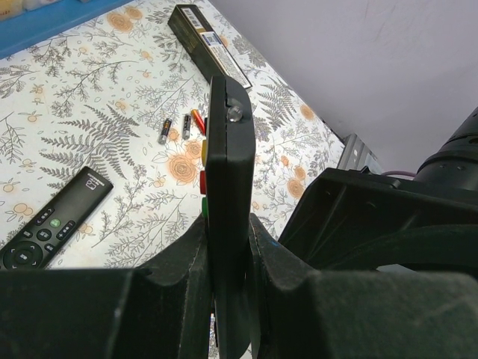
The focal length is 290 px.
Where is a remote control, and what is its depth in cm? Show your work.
Location: (33, 246)
Edge pixels: (39, 211), (67, 239)
Apparent span = sqrt((67 - 39)^2 + (239 - 211)^2) = 40 px
Physical span ≈ 3.8 cm
Depth = focal length * physical span / apparent span = 290 * 3.8 / 40 = 27.6 cm
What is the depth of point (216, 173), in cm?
7.4
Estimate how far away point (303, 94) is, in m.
0.71
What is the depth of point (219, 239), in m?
0.09
